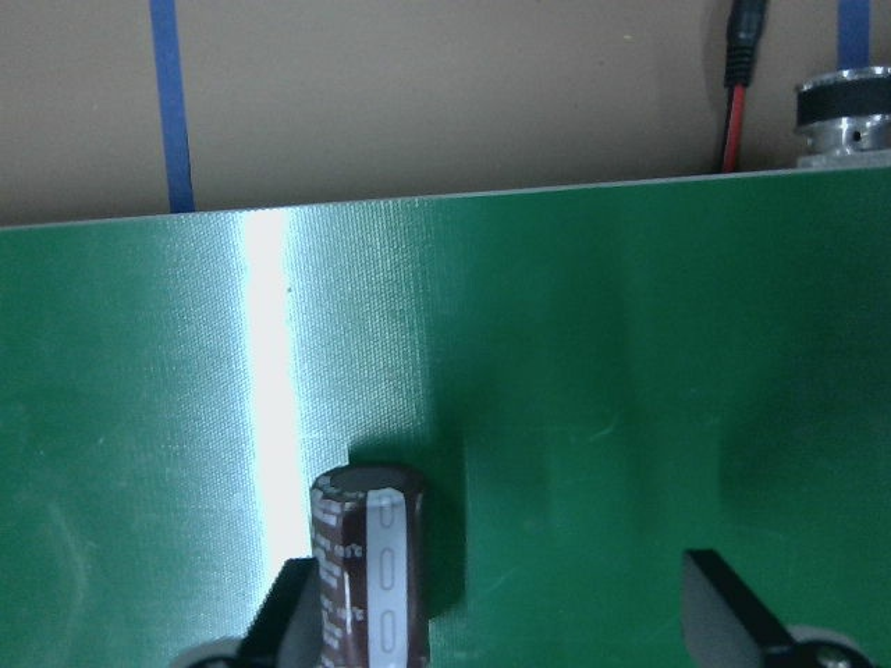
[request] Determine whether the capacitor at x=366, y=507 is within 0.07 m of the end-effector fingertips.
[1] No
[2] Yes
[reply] 2
